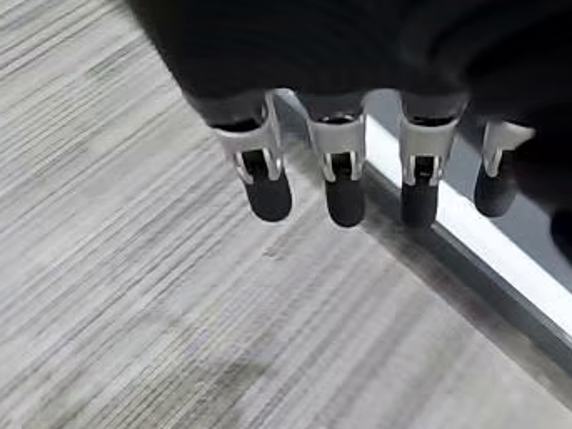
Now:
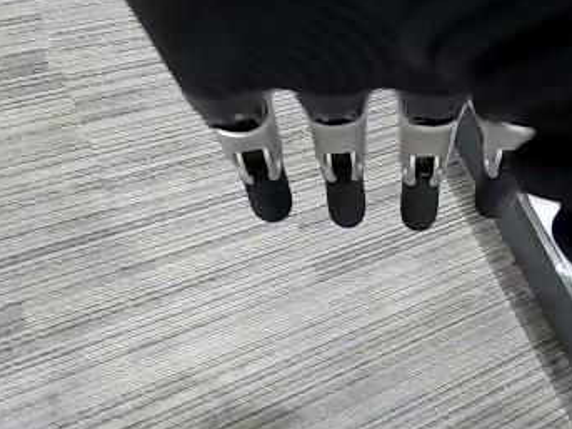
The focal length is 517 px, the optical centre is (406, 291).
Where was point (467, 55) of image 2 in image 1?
on the gripper
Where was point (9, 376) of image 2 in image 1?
out of view
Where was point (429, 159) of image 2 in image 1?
on the gripper
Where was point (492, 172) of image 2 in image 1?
on the gripper
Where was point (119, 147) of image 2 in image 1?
out of view
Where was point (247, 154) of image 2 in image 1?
on the gripper
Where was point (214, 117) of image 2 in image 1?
on the gripper
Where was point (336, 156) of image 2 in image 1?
on the gripper
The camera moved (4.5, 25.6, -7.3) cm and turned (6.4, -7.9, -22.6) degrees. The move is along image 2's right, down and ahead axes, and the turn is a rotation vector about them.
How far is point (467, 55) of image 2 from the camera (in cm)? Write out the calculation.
In image 1: it moves with the camera, so can't triangulate
Depth by eye ≈ 6.4 cm
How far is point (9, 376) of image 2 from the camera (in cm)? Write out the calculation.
In image 1: out of view, so can't triangulate
Depth by eye ≈ 53.8 cm
